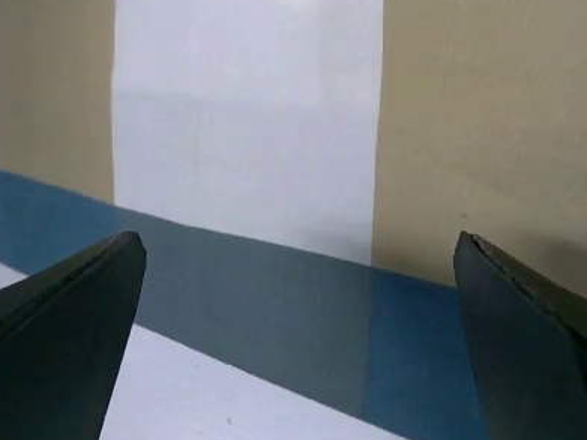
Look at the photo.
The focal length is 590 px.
Q: Can you estimate how far the point at (38, 191) is from the placemat located at (563, 38)?
[1] 44 centimetres
[2] 65 centimetres
[3] 30 centimetres
[4] 96 centimetres
A: 3
Q: From where the camera stands, is the placemat located at (563, 38) or the point at (38, 191) closer?
[1] the point at (38, 191)
[2] the placemat located at (563, 38)
A: 2
Q: Find the distance between the point at (249, 223) and the point at (140, 401).
[1] 21 centimetres
[2] 14 centimetres
A: 2
Q: quick q: the point at (153, 72) farther from cam than the point at (461, 153)?
[1] Yes
[2] No
A: 1
Q: I want to know how far the point at (249, 223) is from the camera.
[1] 26 centimetres
[2] 52 centimetres
A: 1
Q: Distance of the point at (140, 401) from the lens?
[1] 33 centimetres
[2] 48 centimetres
A: 1
Q: From the camera, how far is the point at (490, 216)?
[1] 19 centimetres
[2] 34 centimetres
[3] 11 centimetres
[4] 6 centimetres
A: 1
